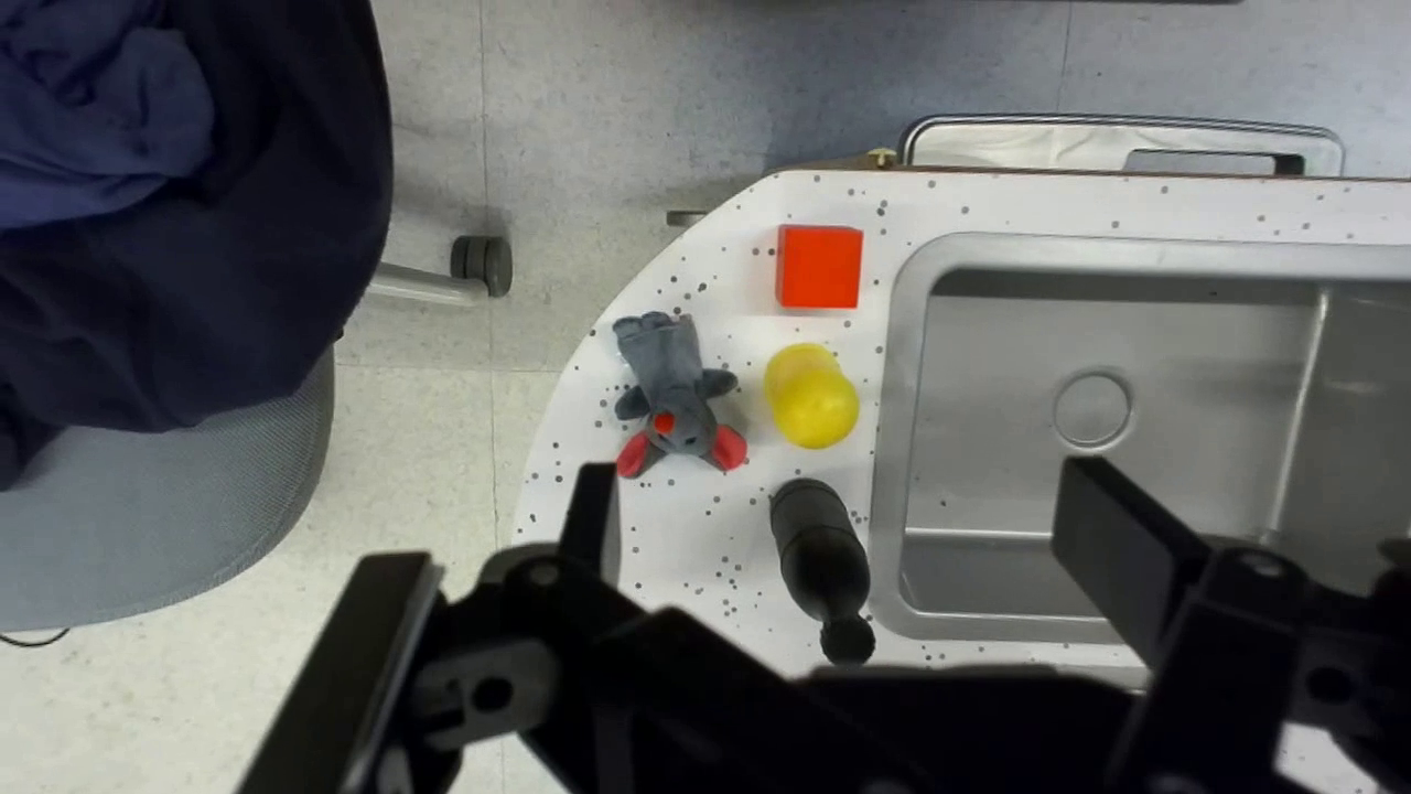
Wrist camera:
**Question:** Tell me if the plain red cube would slide into a 14 millimetres opening without touching the sides. Reply YES or NO.
**Answer:** NO.

**Question:** the small all-black bottle or the rectangular grey metal sink nearer to camera
**Answer:** The small all-black bottle.

**Question:** Please report the distance between the lens and the grey plush mouse.
**Answer:** 315 millimetres.

